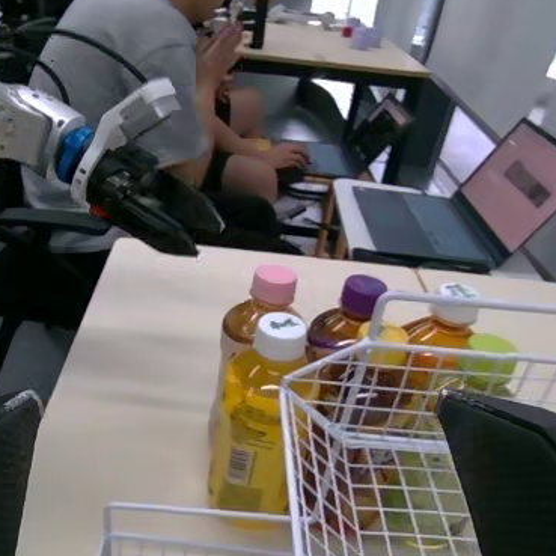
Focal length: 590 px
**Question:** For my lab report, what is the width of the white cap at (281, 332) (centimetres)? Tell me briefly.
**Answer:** It measures about 3.0 centimeters.

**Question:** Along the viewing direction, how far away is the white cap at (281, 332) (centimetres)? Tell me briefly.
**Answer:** About 35.8 centimeters from the camera.

